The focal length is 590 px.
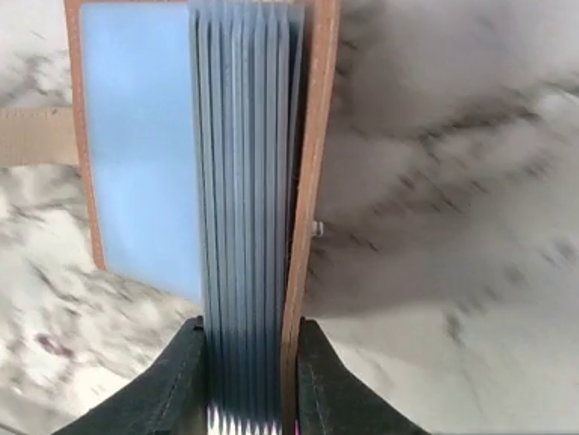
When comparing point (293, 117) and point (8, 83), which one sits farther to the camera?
point (8, 83)

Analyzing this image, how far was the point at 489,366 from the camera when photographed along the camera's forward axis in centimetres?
16.4

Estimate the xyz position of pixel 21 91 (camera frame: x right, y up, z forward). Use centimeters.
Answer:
(-10.6, 5.0, 23.5)

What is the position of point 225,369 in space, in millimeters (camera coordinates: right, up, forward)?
(-15, -35, 135)

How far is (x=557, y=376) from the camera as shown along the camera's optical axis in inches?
6.12

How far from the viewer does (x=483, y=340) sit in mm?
163

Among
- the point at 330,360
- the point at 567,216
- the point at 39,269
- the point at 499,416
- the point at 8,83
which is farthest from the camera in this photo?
the point at 39,269

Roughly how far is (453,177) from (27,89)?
0.169 meters

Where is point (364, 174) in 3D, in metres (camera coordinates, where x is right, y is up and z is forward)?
(0.021, 0.012, 0.170)

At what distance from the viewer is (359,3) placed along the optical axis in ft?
0.520

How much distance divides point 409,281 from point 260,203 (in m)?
0.064

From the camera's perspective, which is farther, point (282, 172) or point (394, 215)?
point (394, 215)

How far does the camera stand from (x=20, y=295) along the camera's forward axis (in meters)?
0.272

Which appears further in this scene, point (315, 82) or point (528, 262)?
point (528, 262)

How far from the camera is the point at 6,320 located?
28.4 cm

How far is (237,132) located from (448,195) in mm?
66

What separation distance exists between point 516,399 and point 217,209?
10.1cm

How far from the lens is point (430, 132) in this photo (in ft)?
0.516

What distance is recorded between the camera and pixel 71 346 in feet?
0.859

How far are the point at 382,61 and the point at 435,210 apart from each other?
0.042 m

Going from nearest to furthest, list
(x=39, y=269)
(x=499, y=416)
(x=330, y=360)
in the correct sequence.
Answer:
1. (x=330, y=360)
2. (x=499, y=416)
3. (x=39, y=269)

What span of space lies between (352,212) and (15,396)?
22.4 cm

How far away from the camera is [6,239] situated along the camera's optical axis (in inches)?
10.48
